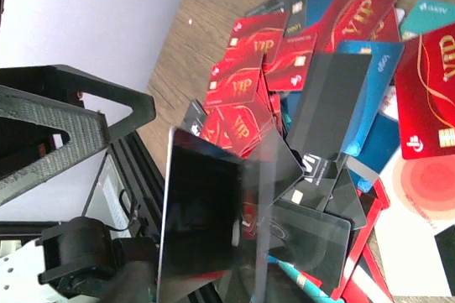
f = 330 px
In the image, which vertical direction moves the gripper away from the red chip card at x=432, y=79?
Down.
So the gripper's too far from the blue card at x=429, y=15 — which way should it move in the image, up or down?
Up.
Picture-wise, does getting the blue card at x=429, y=15 to the glossy black card at x=309, y=237 require moving it down or up?
Down.
Is the gripper located left or right of the glossy black card at x=309, y=237 in the camera view?
Left.
